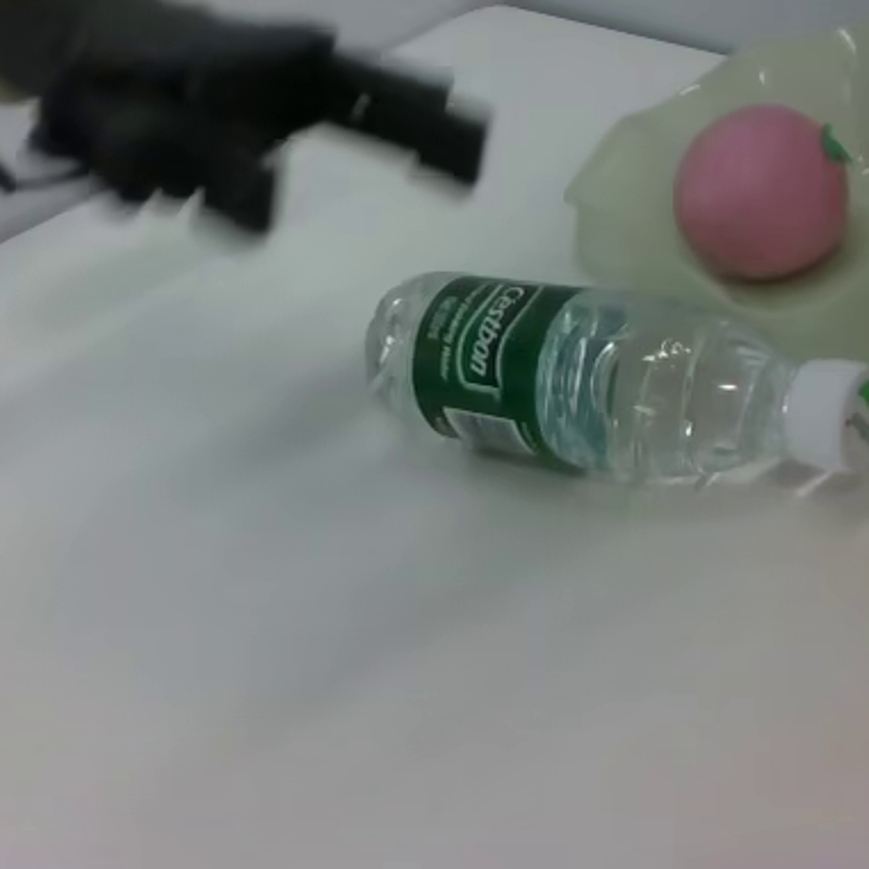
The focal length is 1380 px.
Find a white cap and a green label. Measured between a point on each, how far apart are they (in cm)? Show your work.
White cap: at (833, 400), depth ~ 39.3 cm
Green label: at (484, 327), depth ~ 46.2 cm
Offset in the image plane ~ 9.7 cm
Depth offset = 46.2 - 39.3 = 6.9 cm
Total distance = sqrt(offset in the image plane**2 + depth offset**2) = sqrt(9.7**2 + 6.9**2) = 11.9 cm
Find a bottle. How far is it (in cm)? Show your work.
Location: (616, 384)
Edge pixels: (606, 475), (643, 296)
Size in the image = sqrt((643 - 606)**2 + (475 - 296)**2) = 183 px
Physical size ~ 5.9 cm
Distance = focal length * physical size / size in the image = 1380 * 5.9 / 183 = 44.5 cm
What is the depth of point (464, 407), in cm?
46.8
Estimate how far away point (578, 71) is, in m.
0.80
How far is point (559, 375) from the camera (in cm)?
44.2
